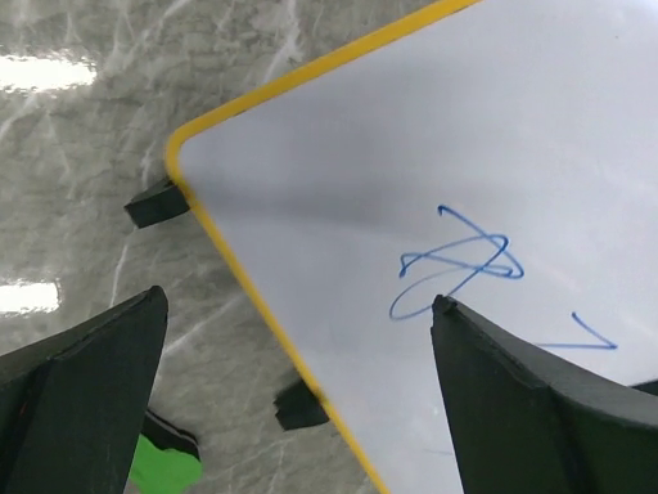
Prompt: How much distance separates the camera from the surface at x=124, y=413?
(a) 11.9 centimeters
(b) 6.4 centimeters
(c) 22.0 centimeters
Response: (a) 11.9 centimeters

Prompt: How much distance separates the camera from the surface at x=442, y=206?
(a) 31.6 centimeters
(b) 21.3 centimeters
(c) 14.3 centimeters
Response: (b) 21.3 centimeters

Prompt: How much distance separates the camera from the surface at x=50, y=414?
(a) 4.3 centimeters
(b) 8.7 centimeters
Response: (b) 8.7 centimeters

